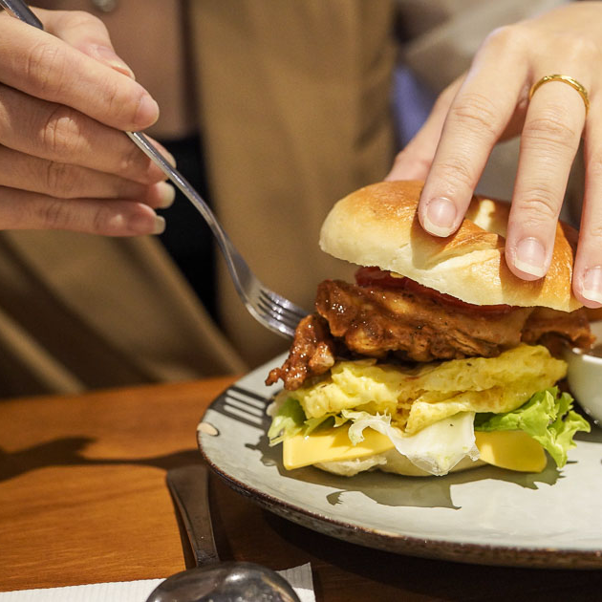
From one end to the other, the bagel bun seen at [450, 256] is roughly 8.3 centimetres.
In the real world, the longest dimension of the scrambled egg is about 9.5 centimetres.
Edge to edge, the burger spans 11.1 centimetres.
